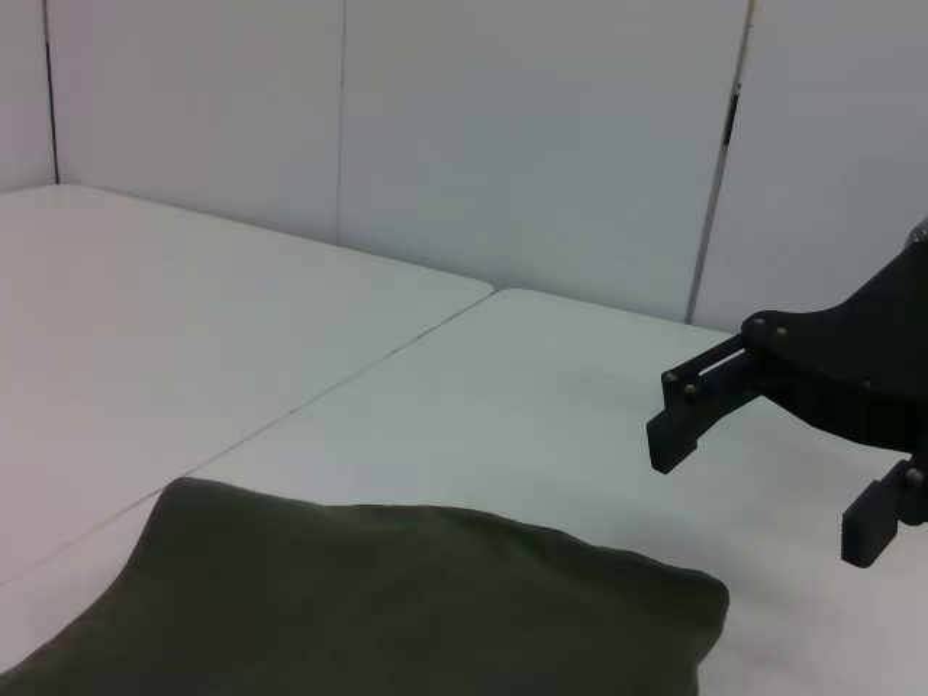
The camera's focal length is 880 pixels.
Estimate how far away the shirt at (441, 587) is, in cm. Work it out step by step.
Actual span: about 26.9 cm
Opposite edges: (109, 587), (724, 587)
Span in the image = 724 - 109 = 615 px
Depth = focal length * actual span / span in the image = 880 * 26.9 / 615 = 38.5 cm
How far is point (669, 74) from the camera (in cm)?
75.6
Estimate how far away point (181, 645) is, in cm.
35.7
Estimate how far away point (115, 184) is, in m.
1.021
